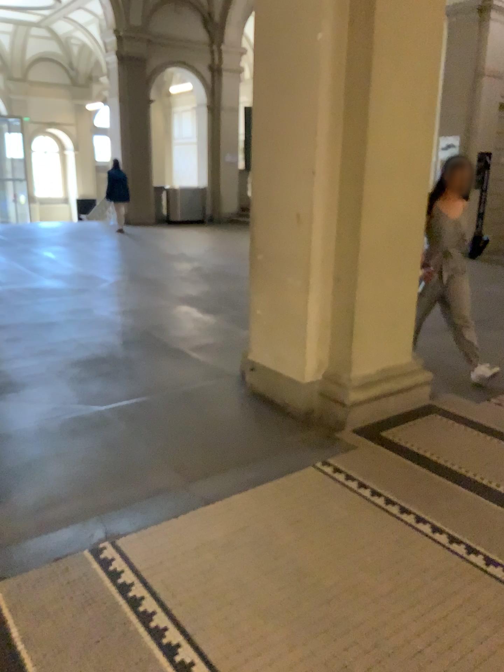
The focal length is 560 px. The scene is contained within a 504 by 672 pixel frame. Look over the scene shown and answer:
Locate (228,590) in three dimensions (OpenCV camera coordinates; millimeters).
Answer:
(-83, 867, 1905)

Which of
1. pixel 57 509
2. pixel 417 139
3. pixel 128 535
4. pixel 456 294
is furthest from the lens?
pixel 456 294

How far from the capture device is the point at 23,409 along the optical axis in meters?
3.38

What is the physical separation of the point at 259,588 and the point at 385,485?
0.90m

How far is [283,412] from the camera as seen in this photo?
3.43 meters

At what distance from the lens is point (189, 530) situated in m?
2.24

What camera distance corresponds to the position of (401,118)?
9.79 ft

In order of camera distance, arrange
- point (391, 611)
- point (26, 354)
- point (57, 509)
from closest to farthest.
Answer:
point (391, 611) < point (57, 509) < point (26, 354)

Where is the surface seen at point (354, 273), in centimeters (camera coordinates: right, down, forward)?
(57, -34, 315)

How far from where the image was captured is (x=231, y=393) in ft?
12.2

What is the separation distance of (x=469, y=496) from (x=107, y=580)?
1.57m

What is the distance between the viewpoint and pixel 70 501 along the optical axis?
2.43 meters

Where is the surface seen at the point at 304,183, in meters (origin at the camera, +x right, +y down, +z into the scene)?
(0.28, -0.81, 3.03)

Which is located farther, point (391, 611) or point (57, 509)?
point (57, 509)

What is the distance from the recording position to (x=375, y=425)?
127 inches

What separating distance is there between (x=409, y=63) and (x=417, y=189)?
25.8 inches

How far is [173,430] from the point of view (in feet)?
10.3

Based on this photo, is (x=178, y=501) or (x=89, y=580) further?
(x=178, y=501)

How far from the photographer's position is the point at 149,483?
2.59 meters

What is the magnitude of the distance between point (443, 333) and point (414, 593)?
3.19m

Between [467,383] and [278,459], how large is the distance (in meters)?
1.72

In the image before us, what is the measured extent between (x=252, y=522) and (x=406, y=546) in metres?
0.61

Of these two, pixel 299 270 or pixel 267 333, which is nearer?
pixel 299 270
